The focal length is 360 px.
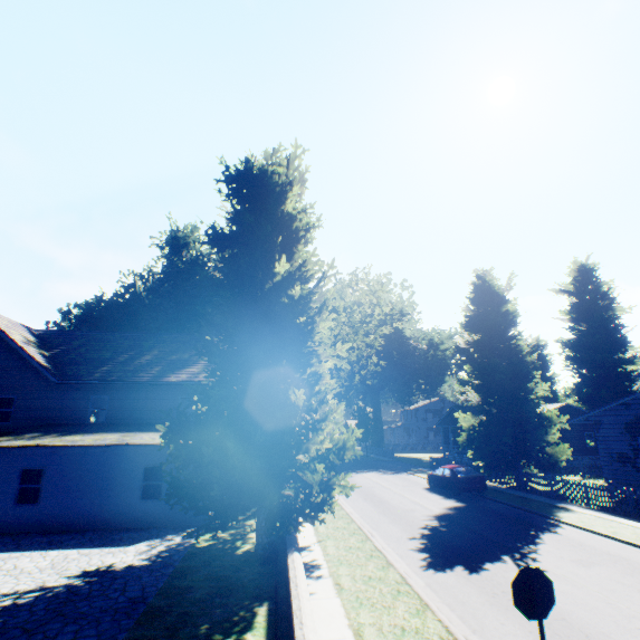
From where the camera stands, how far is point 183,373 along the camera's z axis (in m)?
22.7

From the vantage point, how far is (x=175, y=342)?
26707 mm

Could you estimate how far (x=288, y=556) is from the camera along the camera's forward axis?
9219 mm

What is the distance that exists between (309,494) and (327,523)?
16.6 ft

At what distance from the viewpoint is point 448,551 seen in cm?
1176

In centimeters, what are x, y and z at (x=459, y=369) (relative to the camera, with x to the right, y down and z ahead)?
(2108, 749, 5323)

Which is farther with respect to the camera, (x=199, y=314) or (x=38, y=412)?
(x=199, y=314)

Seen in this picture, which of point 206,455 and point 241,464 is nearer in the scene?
point 206,455

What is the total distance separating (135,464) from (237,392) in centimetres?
830

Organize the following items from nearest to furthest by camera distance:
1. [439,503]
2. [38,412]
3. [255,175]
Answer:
[255,175]
[439,503]
[38,412]

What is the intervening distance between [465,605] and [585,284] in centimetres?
5058

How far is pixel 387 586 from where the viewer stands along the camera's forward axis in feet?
29.2

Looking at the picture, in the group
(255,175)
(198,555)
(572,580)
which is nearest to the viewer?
(572,580)

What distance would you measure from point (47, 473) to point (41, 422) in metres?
6.49

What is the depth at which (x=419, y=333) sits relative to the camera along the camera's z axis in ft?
187

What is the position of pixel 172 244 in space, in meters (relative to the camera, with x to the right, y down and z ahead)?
(-15.96, -8.17, 39.40)

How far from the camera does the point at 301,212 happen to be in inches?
574

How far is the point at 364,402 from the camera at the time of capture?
6972cm

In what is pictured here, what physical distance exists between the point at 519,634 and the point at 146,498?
1507 centimetres

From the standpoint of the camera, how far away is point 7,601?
28.6 ft

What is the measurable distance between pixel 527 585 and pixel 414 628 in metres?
4.45

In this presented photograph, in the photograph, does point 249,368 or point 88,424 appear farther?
point 88,424

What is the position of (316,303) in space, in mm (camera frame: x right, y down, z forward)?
(-129, -685, 15207)
